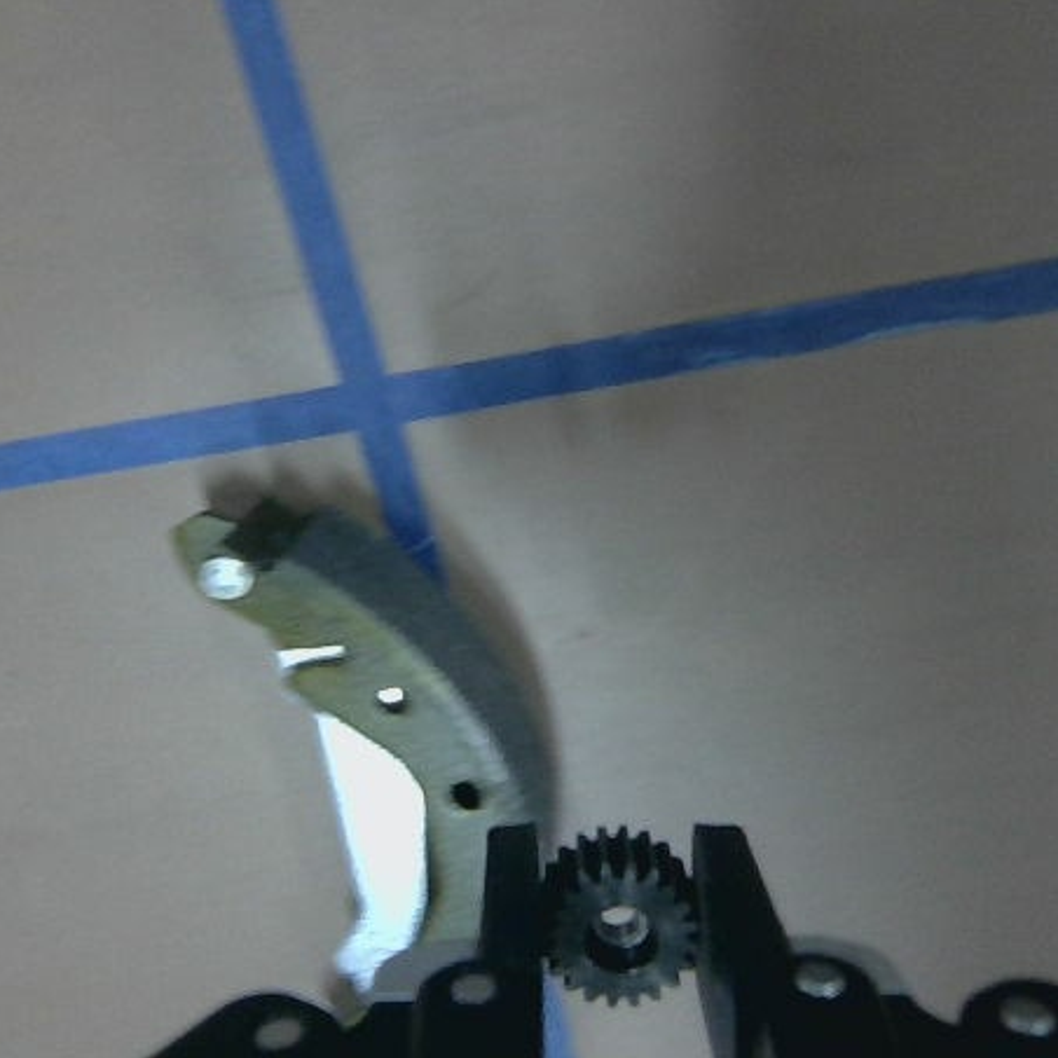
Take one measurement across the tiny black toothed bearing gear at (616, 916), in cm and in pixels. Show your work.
Physical size: about 1.8 cm
Opposite edges: (546, 916), (694, 916)
Size in the image = 694 - 546 = 148 px
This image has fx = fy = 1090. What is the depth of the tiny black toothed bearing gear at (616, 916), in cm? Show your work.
Depth = focal length * physical size / size in the image = 1090 * 1.8 / 148 = 13.3 cm
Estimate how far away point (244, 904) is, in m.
0.25
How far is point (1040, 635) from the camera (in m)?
0.22
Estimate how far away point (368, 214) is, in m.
0.20
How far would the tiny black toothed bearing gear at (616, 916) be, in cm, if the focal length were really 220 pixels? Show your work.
Depth = focal length * physical size / size in the image = 220 * 1.8 / 148 = 2.7 cm
